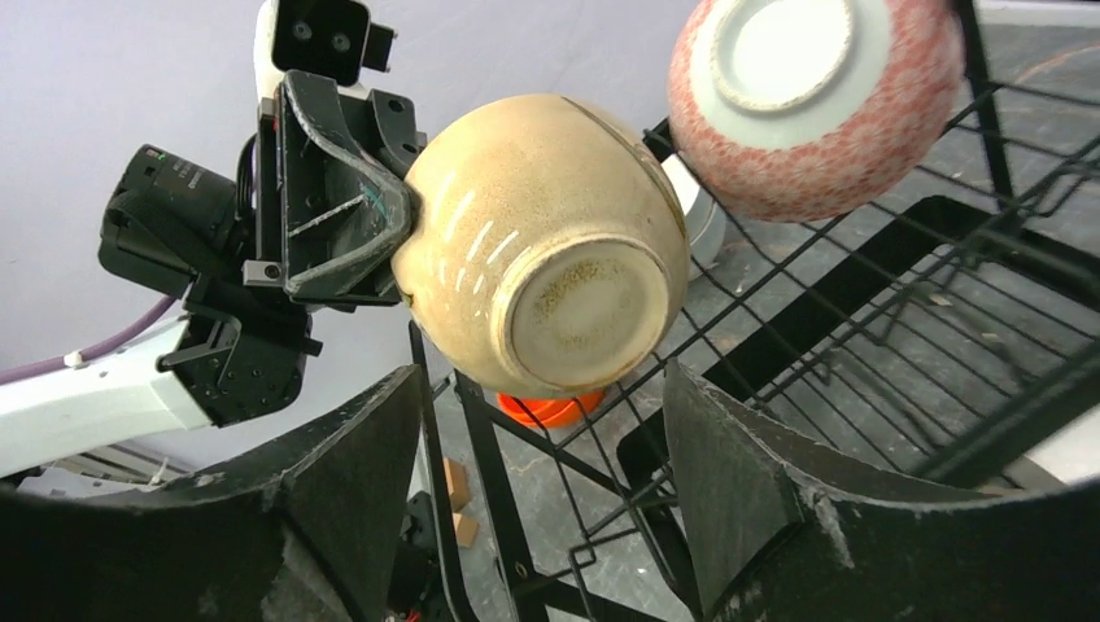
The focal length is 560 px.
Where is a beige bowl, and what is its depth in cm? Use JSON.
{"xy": [540, 262], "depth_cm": 16.3}
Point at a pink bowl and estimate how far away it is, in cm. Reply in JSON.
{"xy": [815, 80], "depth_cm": 19.2}
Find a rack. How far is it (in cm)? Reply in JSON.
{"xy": [952, 391], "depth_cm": 35.2}
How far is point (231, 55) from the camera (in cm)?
55.8
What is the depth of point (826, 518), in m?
0.06
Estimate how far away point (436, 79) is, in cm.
63.2
